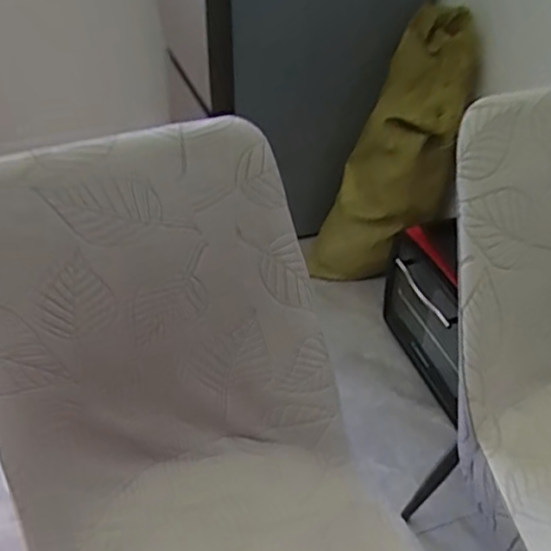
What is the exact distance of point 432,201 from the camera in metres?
1.73

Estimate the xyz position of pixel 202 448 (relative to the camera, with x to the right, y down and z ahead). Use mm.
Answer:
(-98, 232, 846)

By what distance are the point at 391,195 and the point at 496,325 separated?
86.4cm

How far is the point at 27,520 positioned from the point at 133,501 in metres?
0.13

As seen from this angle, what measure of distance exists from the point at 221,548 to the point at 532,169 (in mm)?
645

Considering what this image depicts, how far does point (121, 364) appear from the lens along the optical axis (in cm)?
75.8

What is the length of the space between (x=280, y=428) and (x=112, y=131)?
440mm

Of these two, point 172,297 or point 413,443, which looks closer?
point 172,297

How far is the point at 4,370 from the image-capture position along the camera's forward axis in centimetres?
69.1

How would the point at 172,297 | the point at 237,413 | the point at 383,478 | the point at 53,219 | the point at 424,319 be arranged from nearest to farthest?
the point at 53,219, the point at 172,297, the point at 237,413, the point at 383,478, the point at 424,319

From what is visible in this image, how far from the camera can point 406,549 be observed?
2.538 feet

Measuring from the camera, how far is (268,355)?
82.2cm

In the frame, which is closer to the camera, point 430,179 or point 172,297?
point 172,297

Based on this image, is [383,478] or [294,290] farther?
[383,478]

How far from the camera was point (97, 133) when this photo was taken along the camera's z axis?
2.361 feet

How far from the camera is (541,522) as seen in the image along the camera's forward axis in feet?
2.71

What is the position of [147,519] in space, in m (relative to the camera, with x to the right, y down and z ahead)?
(-0.161, 0.307, 0.795)

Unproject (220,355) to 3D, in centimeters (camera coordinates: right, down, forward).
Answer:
(-7.0, 10.2, 80.6)

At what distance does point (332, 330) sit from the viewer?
1.66 m

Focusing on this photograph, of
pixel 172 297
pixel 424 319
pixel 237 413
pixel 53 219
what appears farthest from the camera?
pixel 424 319

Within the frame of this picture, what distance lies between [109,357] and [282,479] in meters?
0.29

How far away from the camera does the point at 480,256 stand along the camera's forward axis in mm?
864

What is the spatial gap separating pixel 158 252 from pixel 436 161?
1119mm
